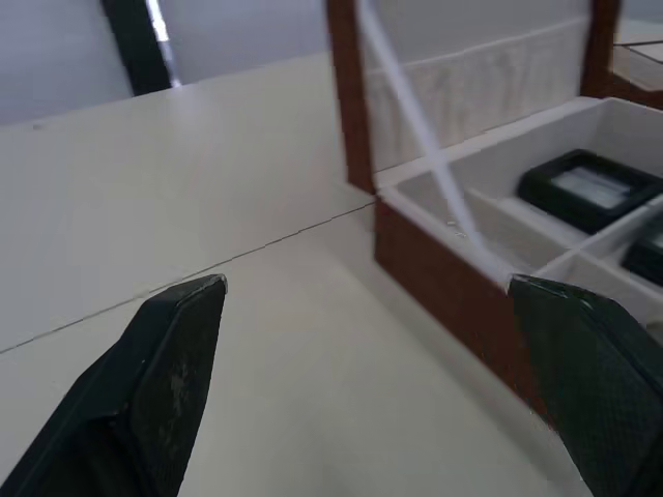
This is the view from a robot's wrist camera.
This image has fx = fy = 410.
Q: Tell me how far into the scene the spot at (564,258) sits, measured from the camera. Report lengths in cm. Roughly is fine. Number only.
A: 22
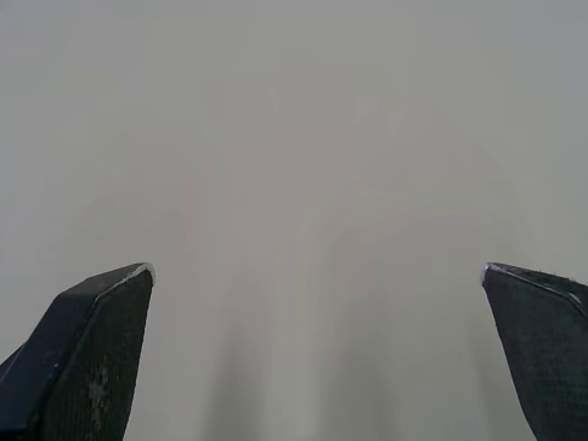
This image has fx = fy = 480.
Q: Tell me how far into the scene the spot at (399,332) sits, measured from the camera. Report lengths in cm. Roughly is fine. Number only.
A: 14
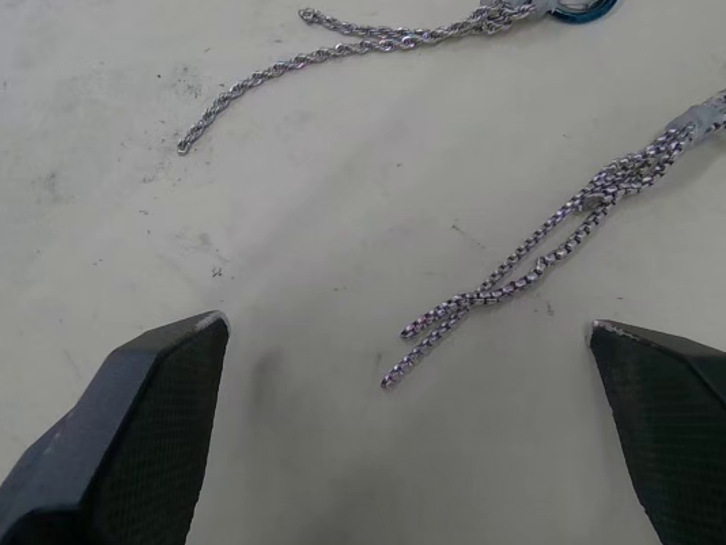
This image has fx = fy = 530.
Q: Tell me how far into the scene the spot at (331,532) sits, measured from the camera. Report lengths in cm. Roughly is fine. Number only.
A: 10
